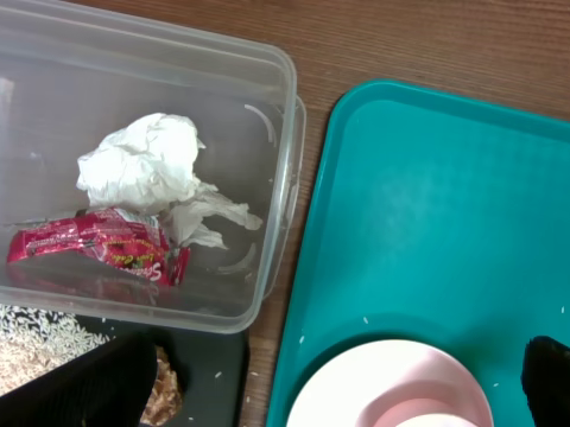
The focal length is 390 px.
Query: Say whether the red wrapper is left of the gripper.
Options: Yes | No
Result: Yes
Query: gripper has to go right for the teal tray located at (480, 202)?
Options: Yes | No
Result: Yes
Query: What's the approach-axis offset to the red wrapper from the fingertips?
Options: 29 centimeters | 11 centimeters | 18 centimeters | 7 centimeters
Result: 18 centimeters
